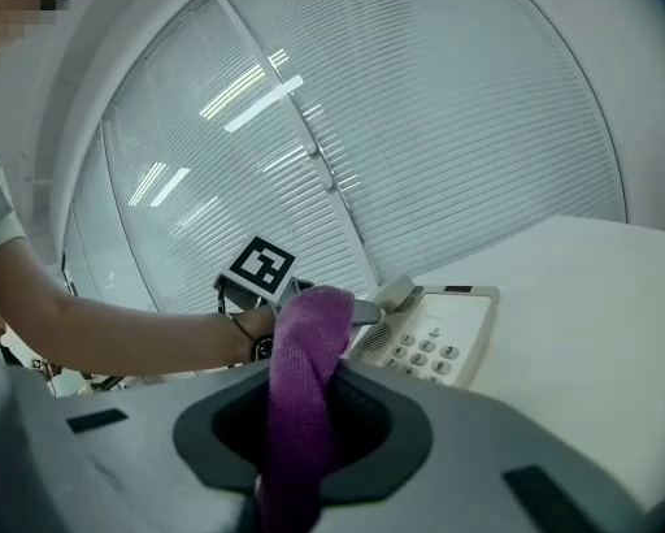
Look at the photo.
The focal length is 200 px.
the purple cloth at x=309, y=325 distance from viewpoint - 87 millimeters
the point at x=388, y=312 range from camera - 304 millimeters
real distance the purple cloth at x=309, y=325 to the point at x=400, y=165 - 546 millimeters
extra depth of the point at x=138, y=265 over the point at x=278, y=423 - 743 millimeters
the point at x=304, y=284 observed depth - 209 millimeters
